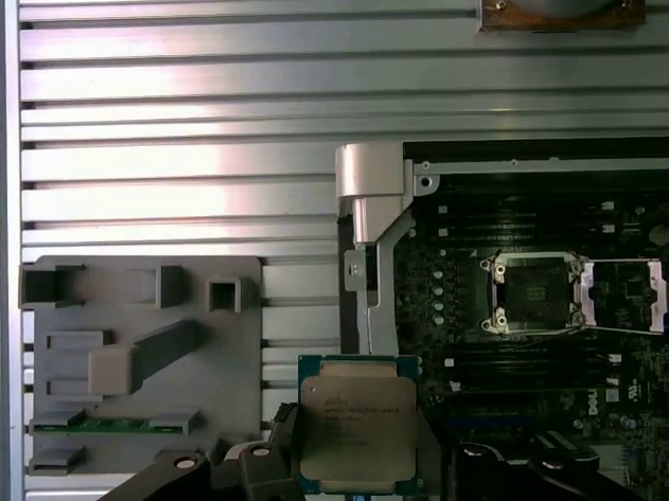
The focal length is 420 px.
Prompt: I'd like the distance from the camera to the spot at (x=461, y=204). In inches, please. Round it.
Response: 15

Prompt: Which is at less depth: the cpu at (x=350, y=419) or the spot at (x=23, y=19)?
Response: cpu at (x=350, y=419)

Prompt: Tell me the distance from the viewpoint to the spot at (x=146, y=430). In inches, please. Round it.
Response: 15

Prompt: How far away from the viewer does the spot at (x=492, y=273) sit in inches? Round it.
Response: 15

